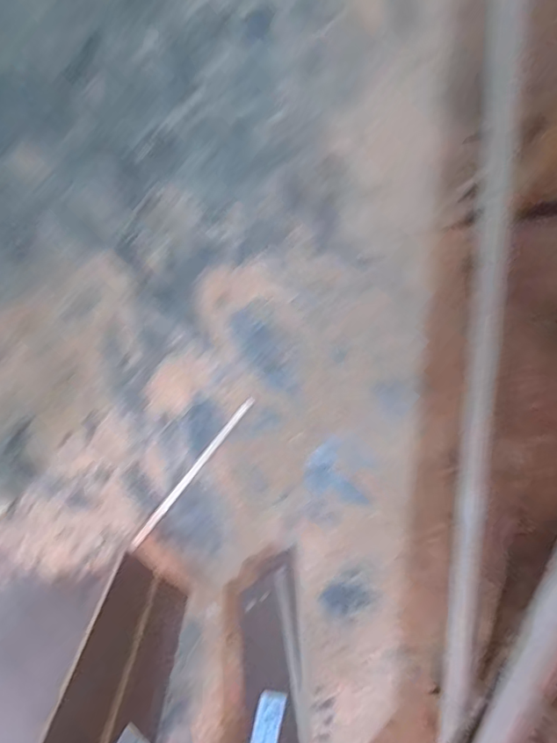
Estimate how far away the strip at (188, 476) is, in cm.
101.9
